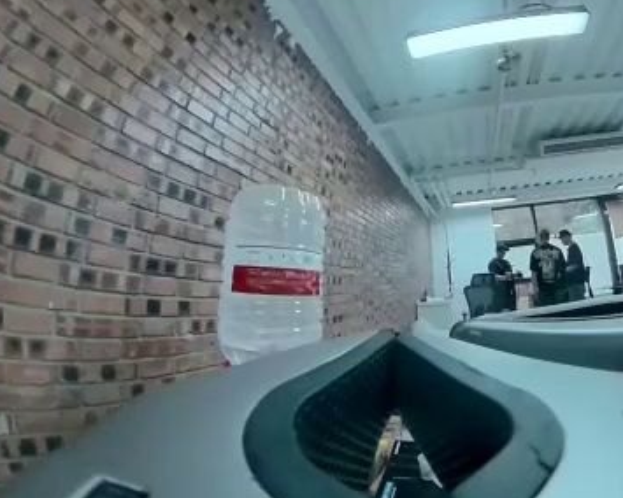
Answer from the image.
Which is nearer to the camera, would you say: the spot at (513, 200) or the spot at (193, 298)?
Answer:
The spot at (193, 298)
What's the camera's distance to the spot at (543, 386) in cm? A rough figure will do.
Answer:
5 centimeters
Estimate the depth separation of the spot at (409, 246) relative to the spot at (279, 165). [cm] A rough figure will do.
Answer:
208 centimeters
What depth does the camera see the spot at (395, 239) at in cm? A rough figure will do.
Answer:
282 centimeters
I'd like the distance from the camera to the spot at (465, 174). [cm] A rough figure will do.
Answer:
311 centimeters
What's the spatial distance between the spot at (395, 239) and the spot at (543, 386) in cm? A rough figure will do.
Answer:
290 centimeters
